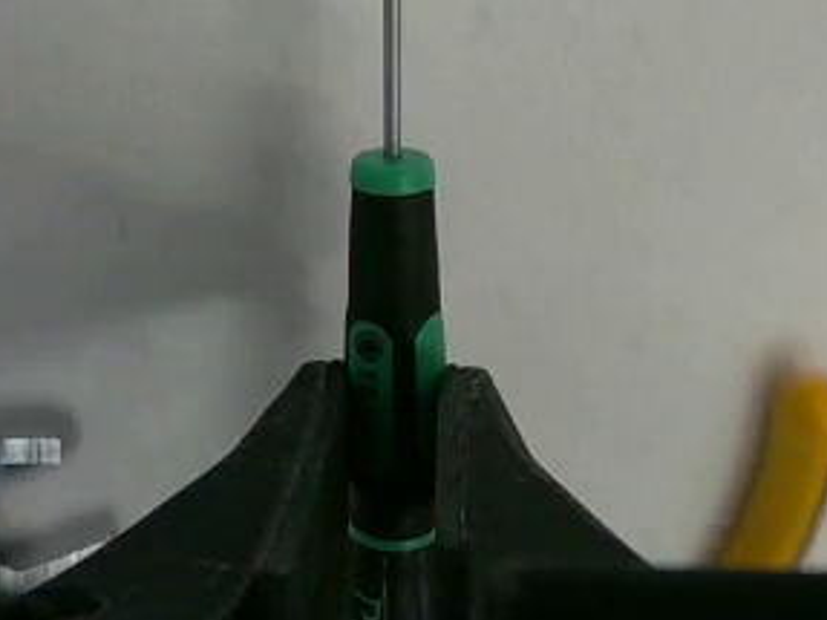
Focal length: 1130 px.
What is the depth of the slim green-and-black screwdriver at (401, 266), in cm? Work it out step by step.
True size ≈ 1.0 cm
Edge pixels: (350, 266), (436, 267)
Apparent size = √((436 - 350)² + (267 - 266)²) = 86 px
Depth = focal length × true size / apparent size = 1130 × 1.0 / 86 = 13.1 cm
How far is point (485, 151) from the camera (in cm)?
17.0
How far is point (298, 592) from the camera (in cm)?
9.0
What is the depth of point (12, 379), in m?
0.152
